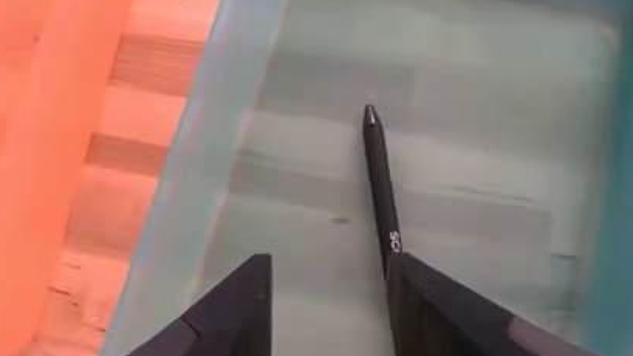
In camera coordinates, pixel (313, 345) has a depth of 9 inches.
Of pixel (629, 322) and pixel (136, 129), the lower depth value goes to pixel (629, 322).
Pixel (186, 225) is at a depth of 9 inches.
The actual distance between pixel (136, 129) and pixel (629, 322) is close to 10 inches.
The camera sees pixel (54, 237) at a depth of 9 inches.
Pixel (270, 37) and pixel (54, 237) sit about 6 inches from each other.
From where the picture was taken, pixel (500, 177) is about 10 inches away.
